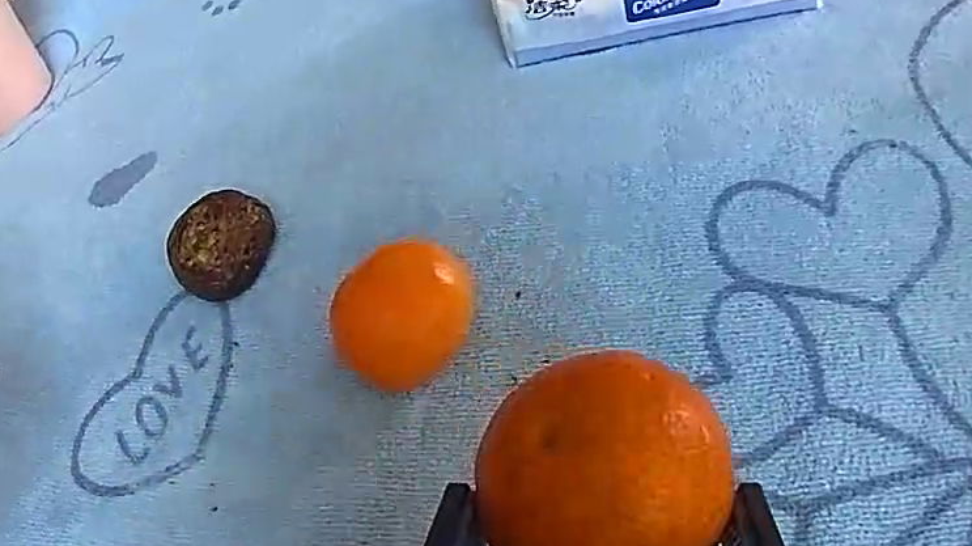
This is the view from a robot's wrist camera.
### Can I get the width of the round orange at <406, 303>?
Best guess: 4.1 centimeters.

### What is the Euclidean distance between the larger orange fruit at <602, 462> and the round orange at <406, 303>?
About 11.7 centimeters.

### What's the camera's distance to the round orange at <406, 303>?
Roughly 20.7 centimeters from the viewpoint.

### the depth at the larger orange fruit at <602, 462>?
10.4 centimeters or so.

